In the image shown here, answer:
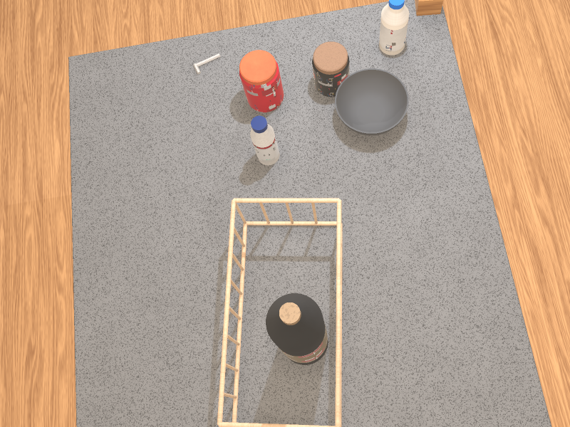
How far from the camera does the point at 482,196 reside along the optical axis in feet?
4.053

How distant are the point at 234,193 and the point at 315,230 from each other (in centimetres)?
18.4

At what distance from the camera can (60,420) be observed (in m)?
2.083

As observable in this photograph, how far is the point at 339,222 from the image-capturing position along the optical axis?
1097mm

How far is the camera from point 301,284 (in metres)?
1.215

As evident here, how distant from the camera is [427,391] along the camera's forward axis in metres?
1.130

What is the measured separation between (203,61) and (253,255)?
0.457 m

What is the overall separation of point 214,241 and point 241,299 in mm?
133

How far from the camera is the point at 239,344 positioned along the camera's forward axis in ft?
3.852

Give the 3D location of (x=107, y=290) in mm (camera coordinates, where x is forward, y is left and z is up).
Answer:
(1250, 351, -152)

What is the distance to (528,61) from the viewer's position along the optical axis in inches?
91.89

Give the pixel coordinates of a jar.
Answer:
(261, 80)

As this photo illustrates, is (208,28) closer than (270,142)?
No

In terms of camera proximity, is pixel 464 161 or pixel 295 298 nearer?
pixel 295 298

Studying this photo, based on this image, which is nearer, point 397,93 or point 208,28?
point 397,93

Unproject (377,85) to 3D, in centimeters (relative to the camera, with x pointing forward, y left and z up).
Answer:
(131.2, -19.3, 26.8)

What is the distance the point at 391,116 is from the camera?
1.300 m

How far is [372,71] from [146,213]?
1.797 feet
